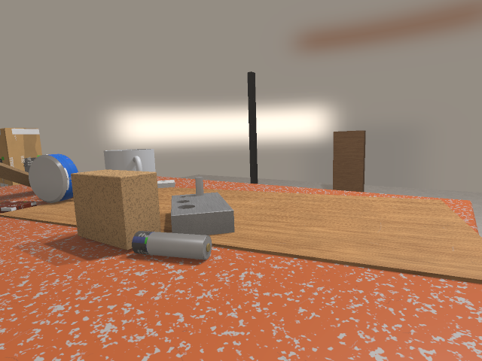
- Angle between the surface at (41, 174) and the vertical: 0 deg
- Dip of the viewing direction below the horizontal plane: 8 deg
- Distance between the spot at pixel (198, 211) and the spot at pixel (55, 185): 0.33 meters
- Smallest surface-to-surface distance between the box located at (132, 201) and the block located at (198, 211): 0.01 meters
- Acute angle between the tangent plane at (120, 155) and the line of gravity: 0 deg
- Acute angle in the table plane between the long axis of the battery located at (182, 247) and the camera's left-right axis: 16 deg
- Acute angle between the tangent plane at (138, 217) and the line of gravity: 0 deg
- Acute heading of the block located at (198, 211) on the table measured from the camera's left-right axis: 77 deg
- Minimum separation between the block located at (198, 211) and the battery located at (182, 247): 0.02 meters
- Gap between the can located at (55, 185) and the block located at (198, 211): 0.22 meters
